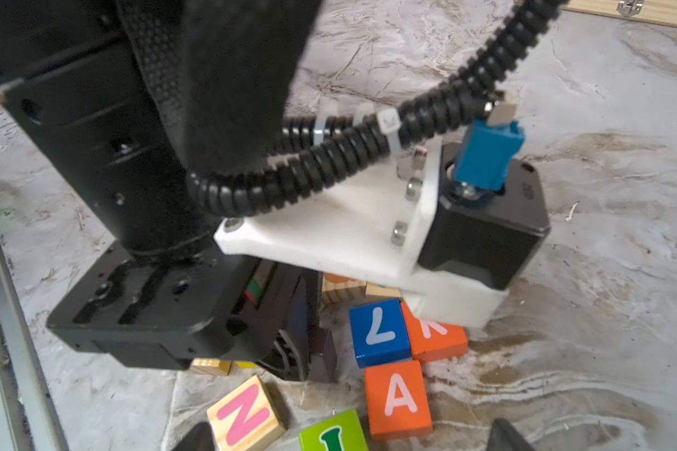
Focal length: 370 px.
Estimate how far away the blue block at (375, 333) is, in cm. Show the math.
Actual size ≈ 2.9 cm
Opposite edges: (353, 338), (405, 328)
Size in pixels = √((405 − 353)² + (338 − 328)²) = 53 px
Distance from the camera = focal length × actual size ÷ size in pixels = 370 × 2.9 ÷ 53 = 20.2 cm
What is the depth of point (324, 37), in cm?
45.8
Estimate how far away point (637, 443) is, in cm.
16.8
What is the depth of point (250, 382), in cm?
19.7
